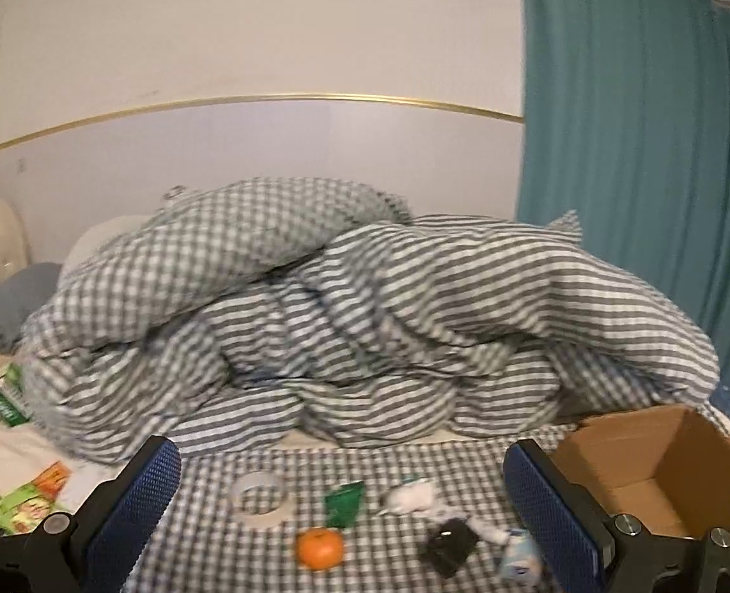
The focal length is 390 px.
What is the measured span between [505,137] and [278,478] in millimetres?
1351

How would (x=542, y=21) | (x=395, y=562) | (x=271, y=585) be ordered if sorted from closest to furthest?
(x=271, y=585), (x=395, y=562), (x=542, y=21)

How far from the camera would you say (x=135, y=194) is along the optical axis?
119.3cm

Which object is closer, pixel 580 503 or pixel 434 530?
pixel 580 503

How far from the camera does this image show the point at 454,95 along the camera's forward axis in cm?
124.1

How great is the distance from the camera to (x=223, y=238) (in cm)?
46.2

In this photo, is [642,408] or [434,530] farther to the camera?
[642,408]

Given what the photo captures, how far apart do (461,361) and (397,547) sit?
275 mm

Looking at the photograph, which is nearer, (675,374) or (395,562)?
(395,562)

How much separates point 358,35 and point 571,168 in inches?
39.43

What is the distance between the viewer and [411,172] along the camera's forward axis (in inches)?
52.42

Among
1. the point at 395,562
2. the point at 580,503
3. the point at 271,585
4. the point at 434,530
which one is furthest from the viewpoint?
the point at 434,530

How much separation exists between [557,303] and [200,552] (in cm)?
57.1

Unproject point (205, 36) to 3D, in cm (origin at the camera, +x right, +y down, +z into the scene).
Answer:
(-51.0, -88.5, 103.2)

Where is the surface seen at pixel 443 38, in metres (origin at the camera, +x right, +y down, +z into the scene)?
(0.288, -0.912, 1.152)

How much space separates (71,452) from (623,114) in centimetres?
220.2

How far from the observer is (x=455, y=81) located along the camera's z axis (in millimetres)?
1222

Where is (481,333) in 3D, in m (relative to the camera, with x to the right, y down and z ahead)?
(0.173, 0.053, 0.565)

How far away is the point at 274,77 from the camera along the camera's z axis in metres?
1.14

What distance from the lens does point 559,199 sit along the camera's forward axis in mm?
1502

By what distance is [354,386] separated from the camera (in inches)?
23.55

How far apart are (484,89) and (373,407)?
1.21 metres

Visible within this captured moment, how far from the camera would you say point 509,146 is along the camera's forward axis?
4.382 ft
